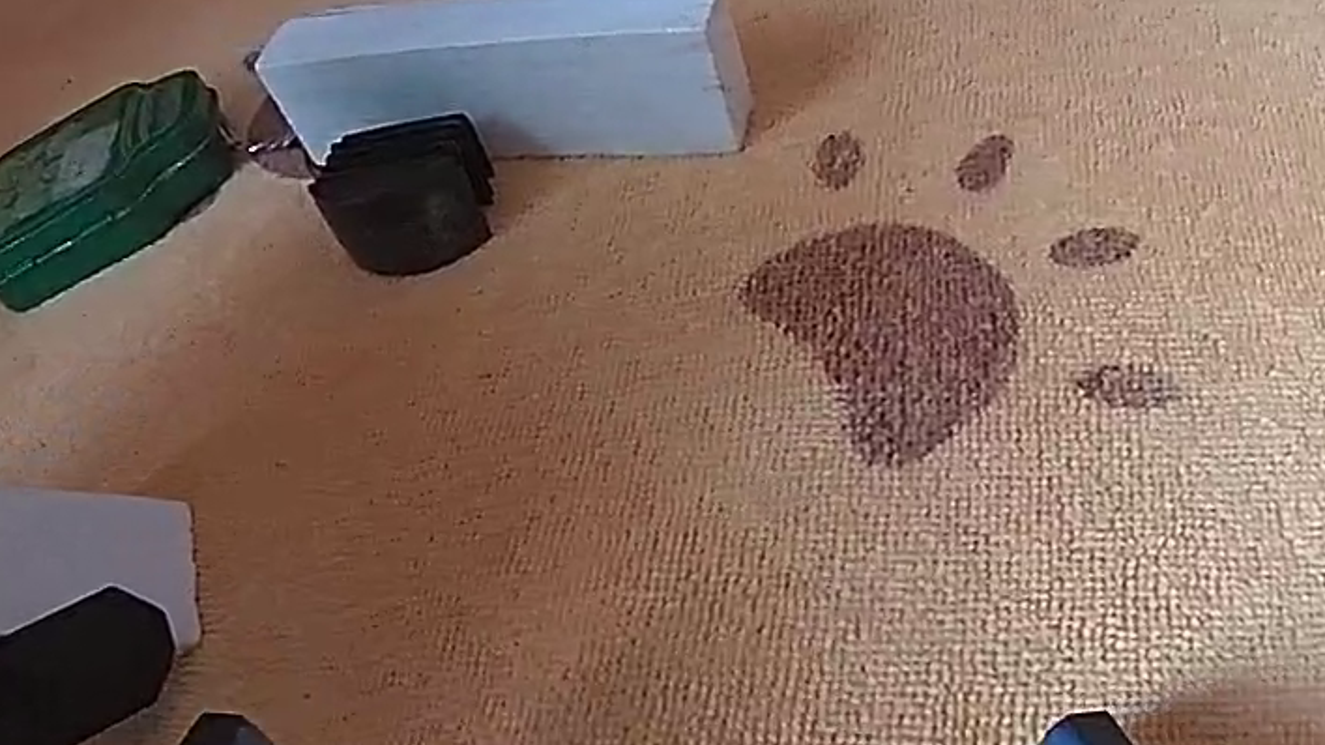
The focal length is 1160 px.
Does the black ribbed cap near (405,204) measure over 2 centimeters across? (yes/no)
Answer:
Yes.
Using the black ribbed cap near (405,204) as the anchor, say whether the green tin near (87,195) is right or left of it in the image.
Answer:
Left.
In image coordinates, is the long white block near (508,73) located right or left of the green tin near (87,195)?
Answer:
Right.
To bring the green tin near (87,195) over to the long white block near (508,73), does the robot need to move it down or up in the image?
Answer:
Up.
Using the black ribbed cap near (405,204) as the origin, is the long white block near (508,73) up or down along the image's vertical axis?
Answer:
Up.
